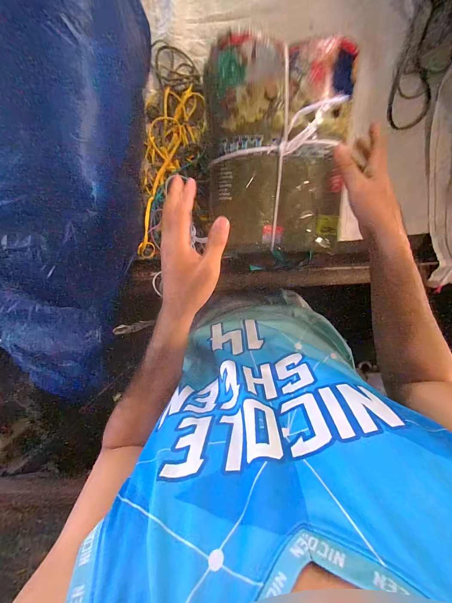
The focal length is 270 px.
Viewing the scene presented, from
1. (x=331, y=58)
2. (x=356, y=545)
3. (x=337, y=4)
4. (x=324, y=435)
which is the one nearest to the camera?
(x=356, y=545)

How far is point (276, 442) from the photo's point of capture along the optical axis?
23.3cm

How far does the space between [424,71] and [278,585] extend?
73.2 cm

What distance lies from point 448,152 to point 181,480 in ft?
2.182

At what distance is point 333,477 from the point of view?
0.642 ft

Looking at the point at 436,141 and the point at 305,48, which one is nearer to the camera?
the point at 305,48

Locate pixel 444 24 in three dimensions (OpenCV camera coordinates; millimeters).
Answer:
(380, -482, 463)

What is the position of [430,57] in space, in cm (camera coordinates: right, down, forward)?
(36.2, -43.1, 47.0)

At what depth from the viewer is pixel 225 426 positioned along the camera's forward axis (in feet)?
0.859

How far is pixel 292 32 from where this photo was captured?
455mm

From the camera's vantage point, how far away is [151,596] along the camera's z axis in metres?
0.158

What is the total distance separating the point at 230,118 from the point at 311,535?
0.440m

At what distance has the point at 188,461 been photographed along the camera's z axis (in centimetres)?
23.1

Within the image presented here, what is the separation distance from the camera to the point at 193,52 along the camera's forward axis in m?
0.474

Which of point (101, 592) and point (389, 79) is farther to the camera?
point (389, 79)

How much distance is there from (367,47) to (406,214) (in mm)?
301

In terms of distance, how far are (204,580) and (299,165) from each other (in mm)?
429

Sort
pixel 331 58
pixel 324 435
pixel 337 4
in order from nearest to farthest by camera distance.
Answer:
1. pixel 324 435
2. pixel 331 58
3. pixel 337 4

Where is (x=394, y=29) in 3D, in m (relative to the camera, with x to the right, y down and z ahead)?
(0.294, -0.474, 0.464)

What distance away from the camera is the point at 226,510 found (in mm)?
192

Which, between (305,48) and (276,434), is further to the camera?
(305,48)

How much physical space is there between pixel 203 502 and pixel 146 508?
0.045 meters

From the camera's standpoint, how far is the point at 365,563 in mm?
148
